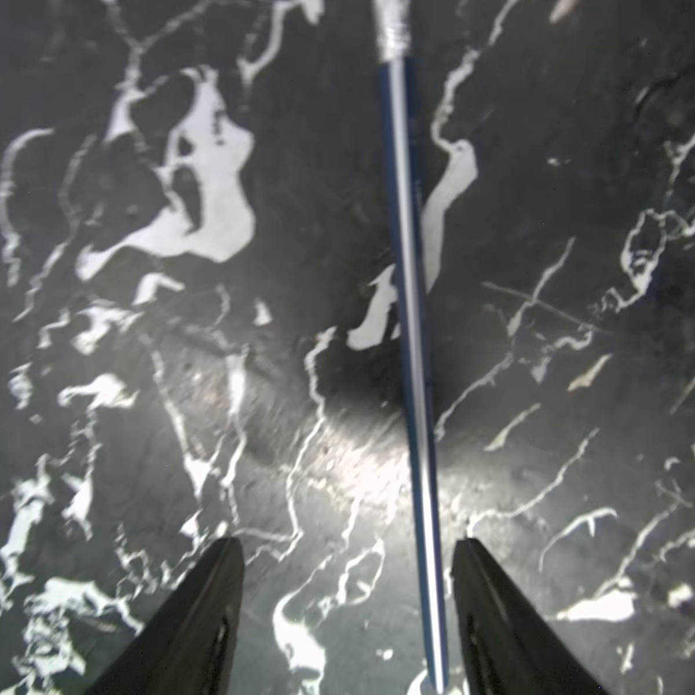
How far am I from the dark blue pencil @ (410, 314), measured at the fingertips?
2.3 in
